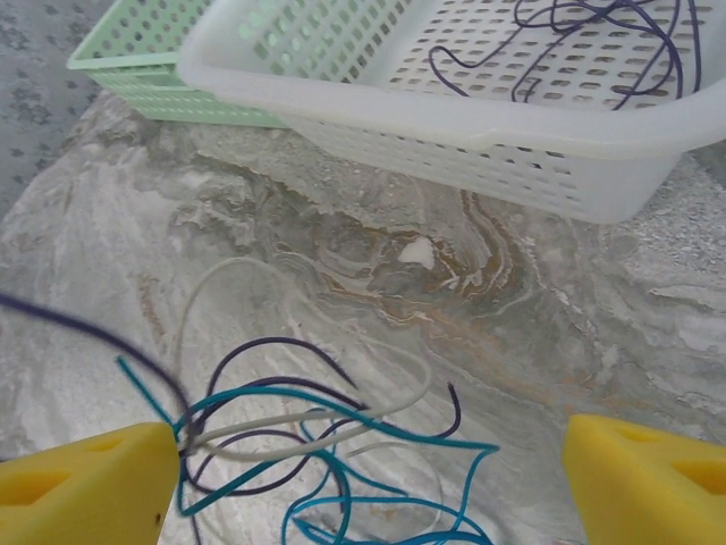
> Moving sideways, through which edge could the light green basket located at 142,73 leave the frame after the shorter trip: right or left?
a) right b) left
b
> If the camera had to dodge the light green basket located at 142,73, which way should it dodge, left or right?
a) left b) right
b
